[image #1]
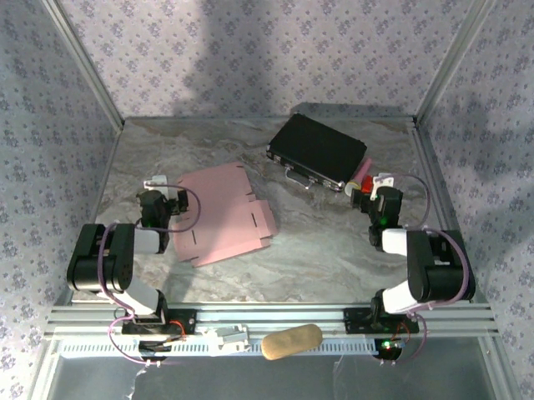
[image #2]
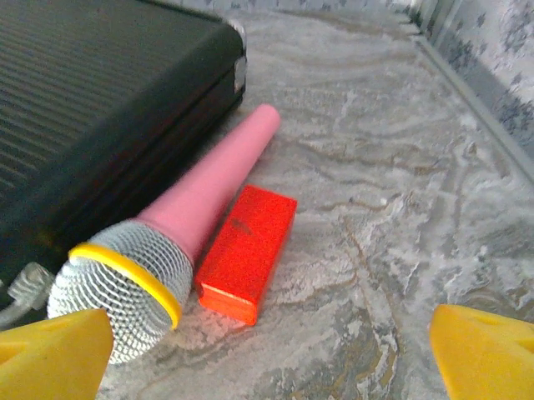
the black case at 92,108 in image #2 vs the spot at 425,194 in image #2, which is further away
The spot at 425,194 in image #2
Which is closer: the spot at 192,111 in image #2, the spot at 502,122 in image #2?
The spot at 192,111 in image #2
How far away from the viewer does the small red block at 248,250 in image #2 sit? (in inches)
5.9 in
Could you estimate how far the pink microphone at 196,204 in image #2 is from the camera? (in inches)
6.4 in
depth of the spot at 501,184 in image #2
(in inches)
8.9 in
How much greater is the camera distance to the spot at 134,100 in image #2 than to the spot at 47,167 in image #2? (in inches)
1.1 in
